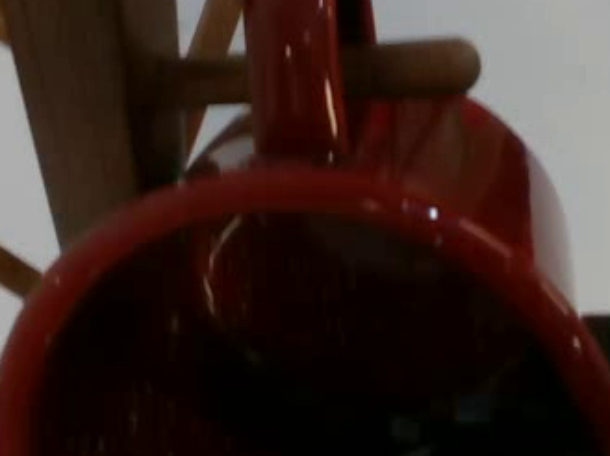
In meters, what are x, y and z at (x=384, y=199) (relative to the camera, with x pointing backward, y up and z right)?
(-0.135, 0.003, 0.010)

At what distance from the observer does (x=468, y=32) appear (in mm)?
574

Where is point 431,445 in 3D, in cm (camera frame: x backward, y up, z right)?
(-13.6, -2.6, 1.5)

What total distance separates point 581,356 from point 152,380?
0.084 m

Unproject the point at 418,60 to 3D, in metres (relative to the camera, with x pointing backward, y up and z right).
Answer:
(-0.180, 0.027, 0.018)

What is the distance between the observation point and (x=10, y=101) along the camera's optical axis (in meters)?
0.533

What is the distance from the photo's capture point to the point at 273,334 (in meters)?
0.214

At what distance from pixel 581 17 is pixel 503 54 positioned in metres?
0.053

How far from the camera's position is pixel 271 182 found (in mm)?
137

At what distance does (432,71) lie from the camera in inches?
7.06

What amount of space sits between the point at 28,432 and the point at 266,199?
5.1 centimetres

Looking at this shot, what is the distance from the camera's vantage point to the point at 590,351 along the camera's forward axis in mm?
139

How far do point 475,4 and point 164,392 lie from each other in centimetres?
42.9

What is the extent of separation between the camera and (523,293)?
0.449 ft

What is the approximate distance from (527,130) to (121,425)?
39.2 cm

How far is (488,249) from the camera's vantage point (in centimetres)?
13.6

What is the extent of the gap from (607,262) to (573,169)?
0.169 feet

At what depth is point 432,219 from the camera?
5.34 inches
